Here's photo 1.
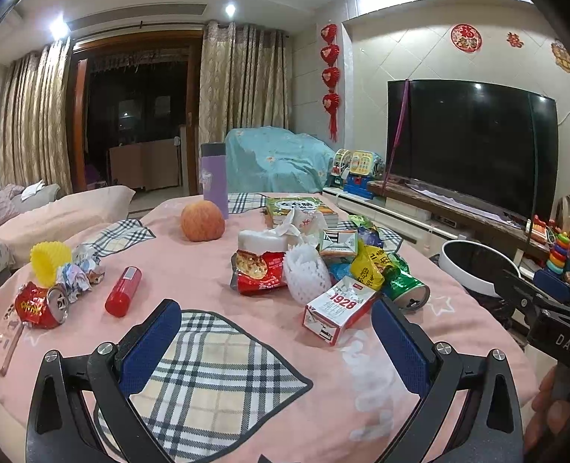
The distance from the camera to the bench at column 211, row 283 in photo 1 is 0.31 m.
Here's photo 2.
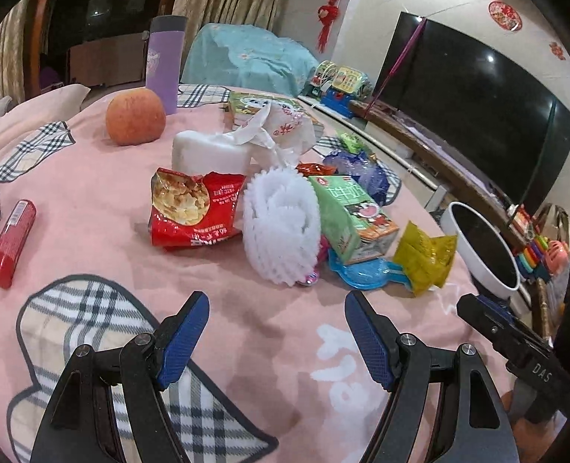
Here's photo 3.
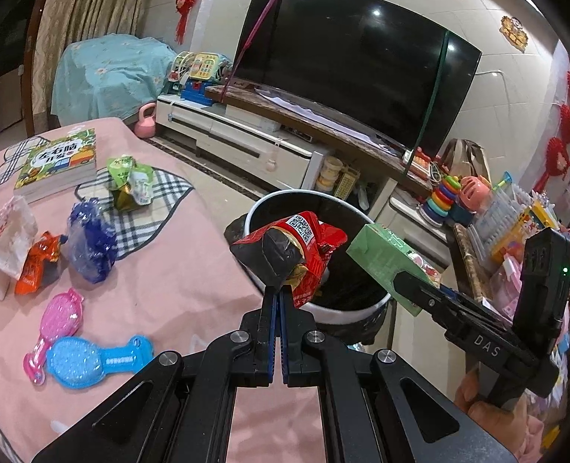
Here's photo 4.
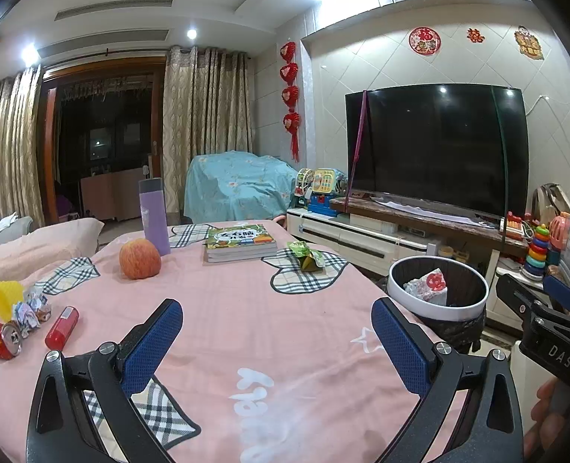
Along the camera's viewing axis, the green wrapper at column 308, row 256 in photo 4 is 0.43 m out.
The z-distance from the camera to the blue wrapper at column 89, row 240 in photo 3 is 0.15 m.
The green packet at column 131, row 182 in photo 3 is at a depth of 0.24 m.
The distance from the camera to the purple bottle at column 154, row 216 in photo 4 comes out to 0.49 m.
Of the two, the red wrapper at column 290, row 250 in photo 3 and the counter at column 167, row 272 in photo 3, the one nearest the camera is the red wrapper.
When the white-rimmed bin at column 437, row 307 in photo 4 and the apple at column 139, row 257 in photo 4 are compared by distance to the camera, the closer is the white-rimmed bin.
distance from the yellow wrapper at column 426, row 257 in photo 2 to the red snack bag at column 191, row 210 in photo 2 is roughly 0.20 m
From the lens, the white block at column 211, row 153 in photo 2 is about 0.20 m away.
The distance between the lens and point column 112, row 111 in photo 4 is 2.43 m.
